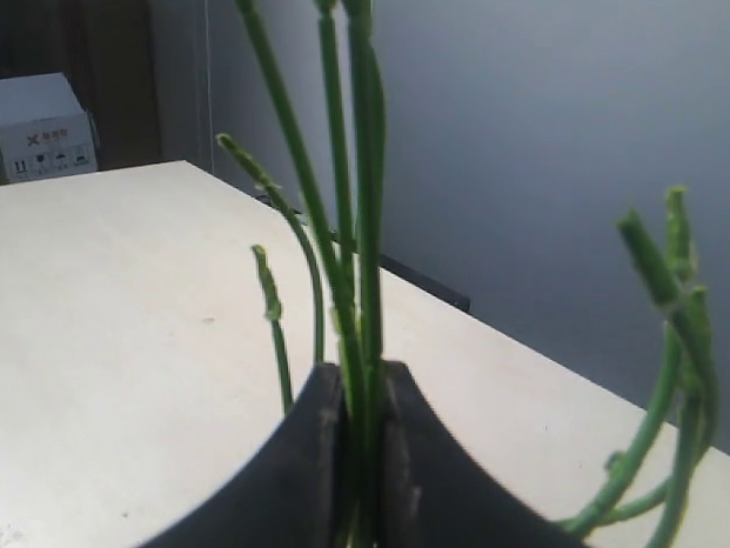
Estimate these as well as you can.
<question>Need depth of the surface at (535, 134) from the camera.</question>
<answer>Around 78.4 centimeters</answer>
<question>Relative to the camera, is the surface at (414, 425) nearer than the surface at (633, 53)?</question>
<answer>Yes</answer>
<question>What is the depth separation between the surface at (126, 289) and the surface at (634, 321), the farther of the two?</question>
<answer>Around 20.1 centimeters</answer>
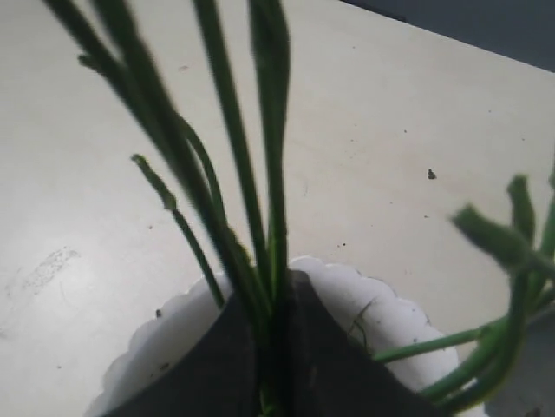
<question>Need depth of the surface at (368, 158) from the camera.</question>
<answer>Around 27.9 centimeters</answer>
<question>Relative to the camera, is the surface at (410, 238) nearer than the surface at (371, 141)?</question>
<answer>Yes</answer>
